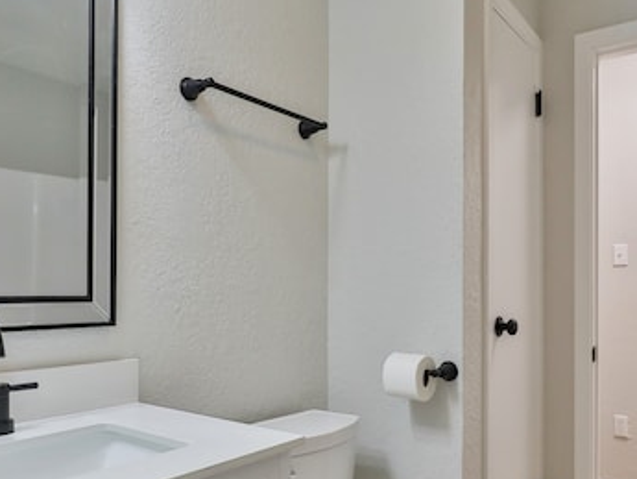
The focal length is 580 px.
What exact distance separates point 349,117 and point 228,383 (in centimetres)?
94

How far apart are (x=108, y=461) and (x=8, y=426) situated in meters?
0.18

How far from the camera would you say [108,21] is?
4.35 ft

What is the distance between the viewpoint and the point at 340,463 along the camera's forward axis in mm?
1483

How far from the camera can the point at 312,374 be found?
1824 millimetres

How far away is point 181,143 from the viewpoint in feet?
4.80

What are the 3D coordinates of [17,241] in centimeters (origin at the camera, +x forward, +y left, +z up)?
(114, 58, -1)

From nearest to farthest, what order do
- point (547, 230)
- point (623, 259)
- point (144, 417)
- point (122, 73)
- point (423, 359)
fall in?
point (144, 417), point (122, 73), point (423, 359), point (547, 230), point (623, 259)

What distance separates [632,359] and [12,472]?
3.01 meters

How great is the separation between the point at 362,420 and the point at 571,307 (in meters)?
0.96

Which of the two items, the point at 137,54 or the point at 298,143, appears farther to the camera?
the point at 298,143

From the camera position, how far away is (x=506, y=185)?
1.95 m

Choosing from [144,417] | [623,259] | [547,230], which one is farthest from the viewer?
[623,259]

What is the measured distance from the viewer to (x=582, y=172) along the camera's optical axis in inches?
85.1

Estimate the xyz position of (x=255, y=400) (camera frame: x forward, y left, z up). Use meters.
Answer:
(1.60, 0.18, -0.46)

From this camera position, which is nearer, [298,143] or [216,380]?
[216,380]

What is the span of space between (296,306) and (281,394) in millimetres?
274

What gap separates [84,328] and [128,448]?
29 cm

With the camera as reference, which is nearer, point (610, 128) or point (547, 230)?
point (547, 230)

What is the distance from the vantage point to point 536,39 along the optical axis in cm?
226

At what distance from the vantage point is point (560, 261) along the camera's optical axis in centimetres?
220

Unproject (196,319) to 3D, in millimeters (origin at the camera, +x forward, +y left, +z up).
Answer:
(1453, 306, -204)

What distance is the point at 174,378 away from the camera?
139cm
